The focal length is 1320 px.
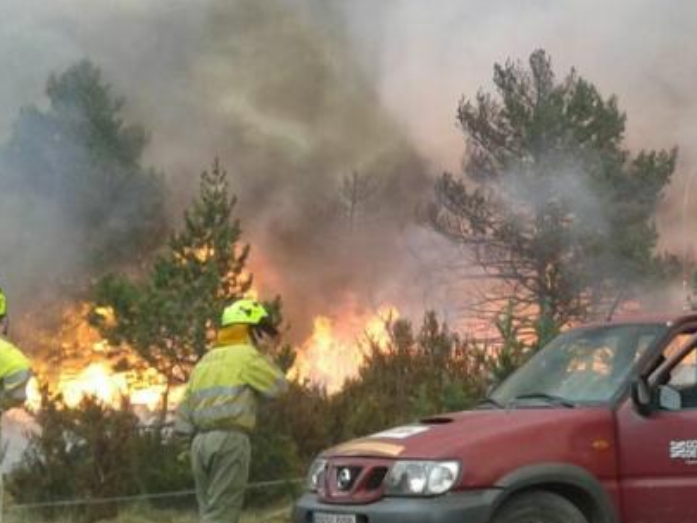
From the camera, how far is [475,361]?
15.6 metres

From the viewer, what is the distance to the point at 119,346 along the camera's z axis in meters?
31.9

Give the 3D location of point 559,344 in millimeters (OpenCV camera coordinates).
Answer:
(1353, 536, 8411)

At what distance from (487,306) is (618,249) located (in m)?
4.91

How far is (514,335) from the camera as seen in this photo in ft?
47.7

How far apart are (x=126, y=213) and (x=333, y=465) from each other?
40200mm

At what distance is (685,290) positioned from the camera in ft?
118

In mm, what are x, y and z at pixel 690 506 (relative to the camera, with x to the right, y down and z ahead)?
(1924, 1389, 7323)

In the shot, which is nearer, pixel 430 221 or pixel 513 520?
pixel 513 520

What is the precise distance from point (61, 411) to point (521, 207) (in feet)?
73.2

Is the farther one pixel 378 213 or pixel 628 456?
pixel 378 213

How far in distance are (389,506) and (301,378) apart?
35.5ft

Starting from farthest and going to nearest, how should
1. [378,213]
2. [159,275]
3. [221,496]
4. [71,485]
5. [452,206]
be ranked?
1. [378,213]
2. [452,206]
3. [159,275]
4. [71,485]
5. [221,496]

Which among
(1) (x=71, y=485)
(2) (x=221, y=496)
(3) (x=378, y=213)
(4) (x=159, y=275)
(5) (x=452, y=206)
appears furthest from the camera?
(3) (x=378, y=213)

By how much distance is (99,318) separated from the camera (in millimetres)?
32830

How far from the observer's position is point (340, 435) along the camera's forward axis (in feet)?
49.2

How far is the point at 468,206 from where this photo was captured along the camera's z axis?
120 ft

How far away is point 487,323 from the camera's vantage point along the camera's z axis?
118 feet

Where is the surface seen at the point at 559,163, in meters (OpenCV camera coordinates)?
(5.52, -2.57, 34.23)

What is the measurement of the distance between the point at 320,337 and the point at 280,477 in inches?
1335

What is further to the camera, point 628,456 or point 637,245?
point 637,245

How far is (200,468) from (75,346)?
37.4 m

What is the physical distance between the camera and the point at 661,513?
24.1ft
